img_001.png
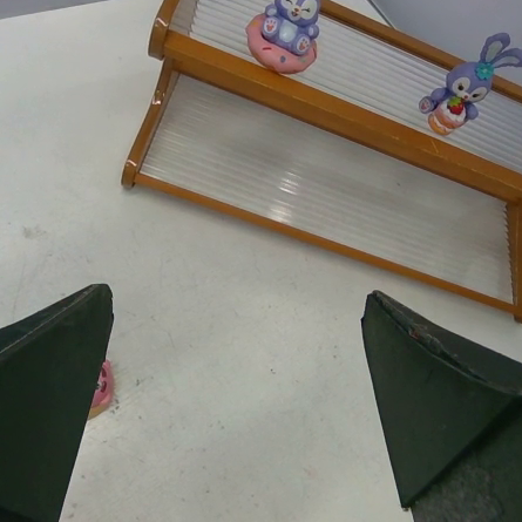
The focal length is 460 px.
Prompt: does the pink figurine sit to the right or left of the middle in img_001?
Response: left

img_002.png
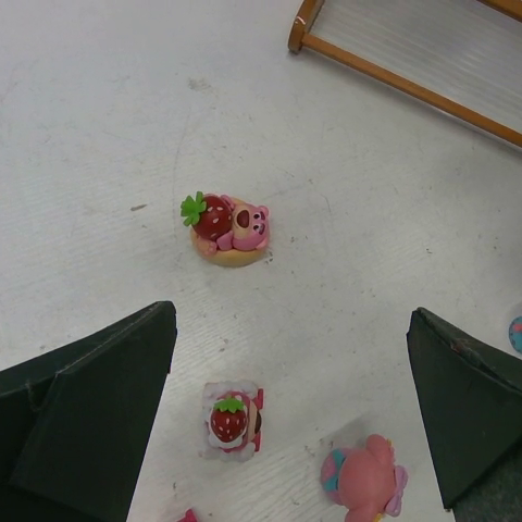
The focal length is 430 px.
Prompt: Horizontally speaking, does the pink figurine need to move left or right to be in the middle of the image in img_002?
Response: left

